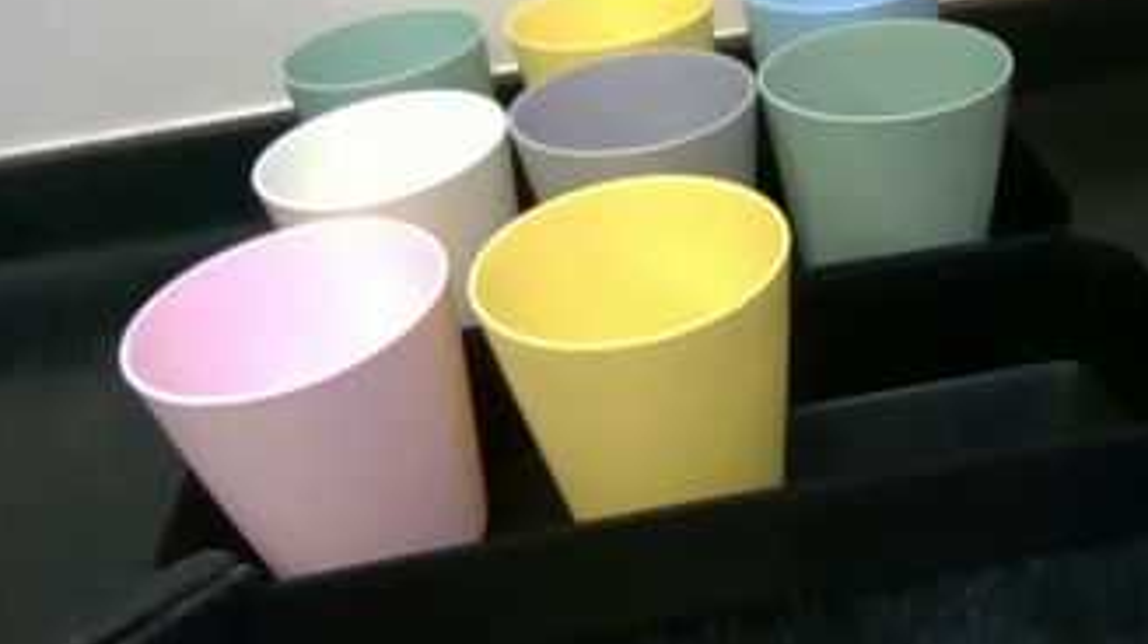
To check whether a tray fits between them, you run a ruler from the grey cup at 649,113 toward the pink cup at 260,414. Which way in the picture does it point, left or right?
Answer: left
Which way, right or left, should the black tray at 1006,369 be pushed, as seen from the camera, to bring it to the middle of the picture?
Answer: left
Which appears later when sweeping across the photo from right to left, the grey cup at 649,113 or the white cup at 400,155?
Answer: the white cup
If both were the same real size, which would look smaller in the photo: the grey cup at 649,113 or the pink cup at 260,414?
Answer: the grey cup
Sweeping your eyes across this photo in one direction, from which side, right or left, should you start so that the yellow cup at 624,288 is seen before the pink cup at 260,414?
Answer: right
Which of the pink cup at 260,414 or the grey cup at 649,113 would a ball rolled straight from the camera at constant speed hit first, if aimed at each in turn?
Answer: the pink cup
